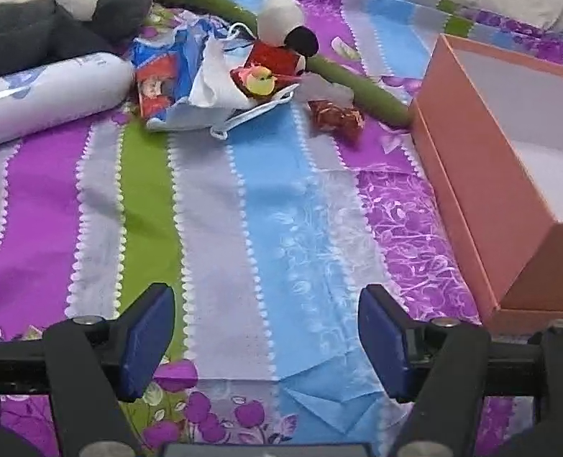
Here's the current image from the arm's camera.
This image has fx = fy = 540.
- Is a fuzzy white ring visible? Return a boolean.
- False
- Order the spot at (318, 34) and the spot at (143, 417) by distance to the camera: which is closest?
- The spot at (143, 417).
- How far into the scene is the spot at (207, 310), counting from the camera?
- ~0.373 m.
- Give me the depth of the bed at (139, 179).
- ~0.438 m.
